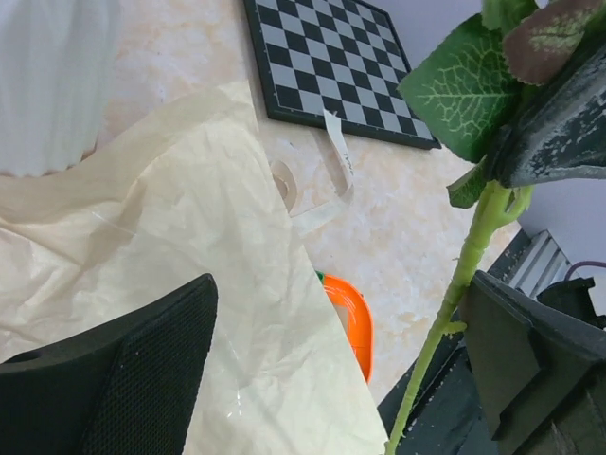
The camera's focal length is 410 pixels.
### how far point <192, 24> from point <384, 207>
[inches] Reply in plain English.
Straight-line distance, point <192, 24> to point <384, 207>: 13.4 inches.

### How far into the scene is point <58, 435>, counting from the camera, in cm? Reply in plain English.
From the viewpoint of this photo, point <58, 435> is 6.8 centimetres away.

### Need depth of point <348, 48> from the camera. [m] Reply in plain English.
Point <348, 48> lies at roughly 0.647 metres from the camera.

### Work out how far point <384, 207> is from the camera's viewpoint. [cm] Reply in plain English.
In camera coordinates, point <384, 207> has a depth of 56.2 centimetres.

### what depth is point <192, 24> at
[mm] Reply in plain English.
The camera sees point <192, 24> at a depth of 527 millimetres.

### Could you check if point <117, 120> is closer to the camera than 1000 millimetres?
Yes

